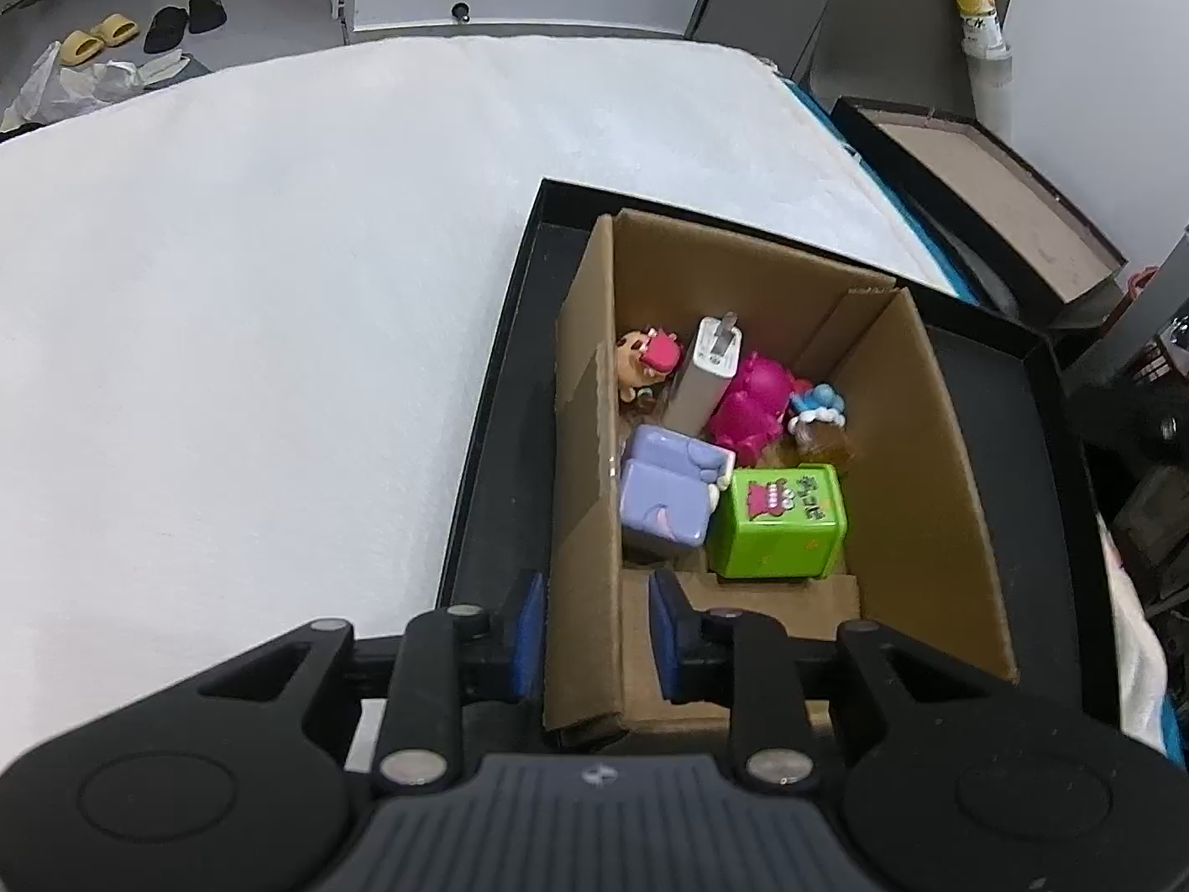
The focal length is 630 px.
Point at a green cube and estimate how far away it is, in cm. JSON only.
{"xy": [778, 525], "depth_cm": 24.6}
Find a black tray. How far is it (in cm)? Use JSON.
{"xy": [1003, 377], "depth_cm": 42.0}
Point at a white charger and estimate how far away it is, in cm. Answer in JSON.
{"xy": [709, 369], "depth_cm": 27.8}
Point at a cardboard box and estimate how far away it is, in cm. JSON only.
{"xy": [919, 570], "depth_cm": 24.1}
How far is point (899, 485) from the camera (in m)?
0.262
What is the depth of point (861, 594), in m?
0.276
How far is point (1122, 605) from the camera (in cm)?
33.0
